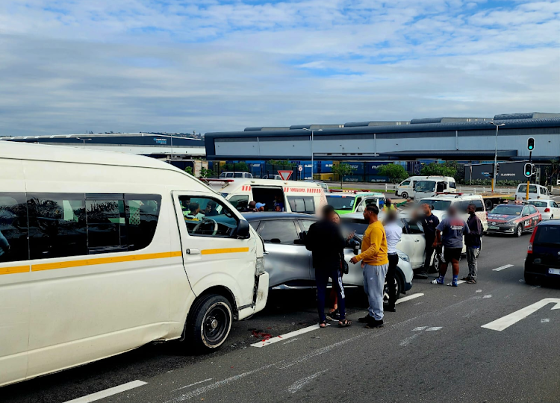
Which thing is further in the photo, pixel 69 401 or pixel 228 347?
pixel 228 347

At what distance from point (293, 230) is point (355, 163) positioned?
71.7 m

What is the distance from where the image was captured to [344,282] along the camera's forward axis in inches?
346

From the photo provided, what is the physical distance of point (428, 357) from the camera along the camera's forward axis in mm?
6469

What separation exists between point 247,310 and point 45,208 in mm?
3058

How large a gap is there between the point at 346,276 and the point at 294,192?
7.82 metres

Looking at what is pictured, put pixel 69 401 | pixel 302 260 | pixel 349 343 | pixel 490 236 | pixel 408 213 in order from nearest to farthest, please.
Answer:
pixel 69 401 → pixel 349 343 → pixel 302 260 → pixel 408 213 → pixel 490 236

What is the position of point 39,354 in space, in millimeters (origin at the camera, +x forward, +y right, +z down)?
(4785, -2223, 1414)

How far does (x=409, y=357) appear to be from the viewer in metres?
6.48

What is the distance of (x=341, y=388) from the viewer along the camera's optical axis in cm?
544

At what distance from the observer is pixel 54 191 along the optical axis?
16.4ft

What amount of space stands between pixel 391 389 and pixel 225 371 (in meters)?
1.85

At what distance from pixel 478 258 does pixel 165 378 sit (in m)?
12.6

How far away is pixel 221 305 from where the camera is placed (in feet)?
21.4

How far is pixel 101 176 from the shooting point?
17.9ft

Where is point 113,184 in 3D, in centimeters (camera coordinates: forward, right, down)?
(552, -178, -18)

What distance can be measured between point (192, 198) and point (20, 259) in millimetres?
2250

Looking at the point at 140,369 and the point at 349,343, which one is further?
the point at 349,343

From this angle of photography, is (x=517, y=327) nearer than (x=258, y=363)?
No

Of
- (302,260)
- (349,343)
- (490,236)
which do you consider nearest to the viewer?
(349,343)

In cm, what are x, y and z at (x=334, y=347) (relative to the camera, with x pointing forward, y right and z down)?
(686, 72, 194)

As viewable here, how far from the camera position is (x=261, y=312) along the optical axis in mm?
8703

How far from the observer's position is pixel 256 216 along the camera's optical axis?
8.76 meters
